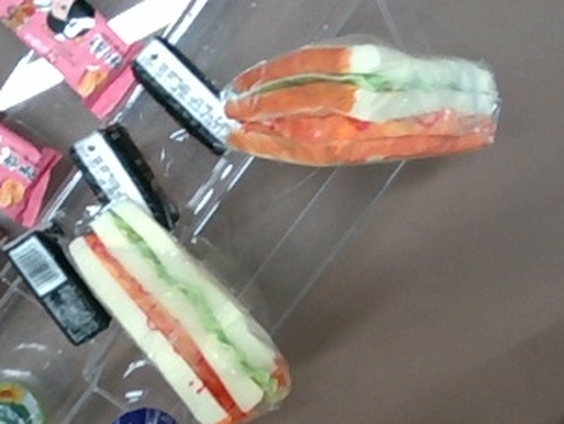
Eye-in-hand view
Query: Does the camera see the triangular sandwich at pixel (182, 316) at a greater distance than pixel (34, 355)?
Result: No
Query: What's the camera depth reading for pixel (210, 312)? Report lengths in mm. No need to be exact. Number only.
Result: 350
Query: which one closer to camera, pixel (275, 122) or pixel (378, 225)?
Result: pixel (275, 122)
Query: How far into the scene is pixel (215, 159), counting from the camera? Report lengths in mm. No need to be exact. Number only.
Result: 558
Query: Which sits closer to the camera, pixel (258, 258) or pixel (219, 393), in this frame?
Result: pixel (219, 393)
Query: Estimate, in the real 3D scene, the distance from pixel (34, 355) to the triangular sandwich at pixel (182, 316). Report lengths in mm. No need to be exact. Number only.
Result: 249
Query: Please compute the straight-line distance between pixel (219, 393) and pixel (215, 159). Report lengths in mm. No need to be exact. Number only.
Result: 265
